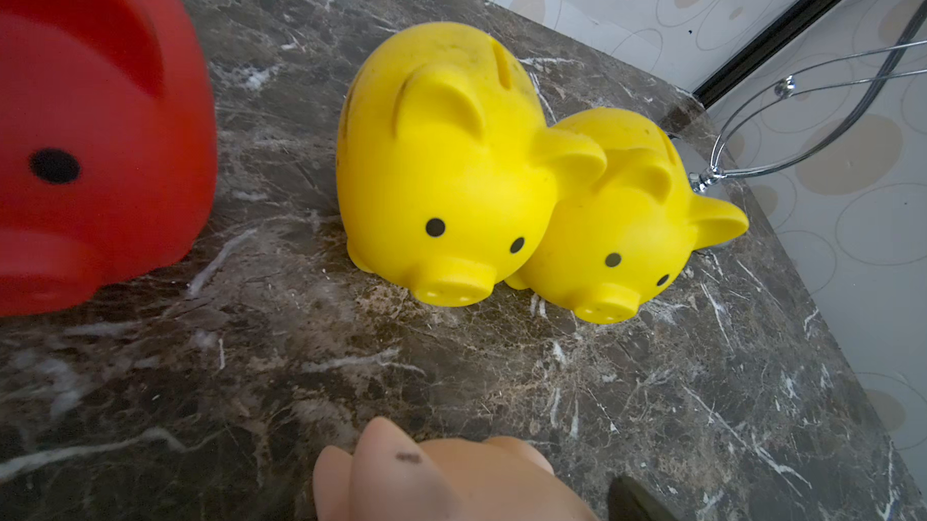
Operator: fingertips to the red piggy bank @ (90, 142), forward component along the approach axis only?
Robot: 0.9 in
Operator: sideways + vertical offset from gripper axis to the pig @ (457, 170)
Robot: right 0.1 in / up 2.9 in
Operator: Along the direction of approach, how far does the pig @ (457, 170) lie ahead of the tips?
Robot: 2.5 in
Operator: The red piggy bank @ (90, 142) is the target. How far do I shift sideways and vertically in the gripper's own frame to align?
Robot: left 3.2 in / up 3.3 in
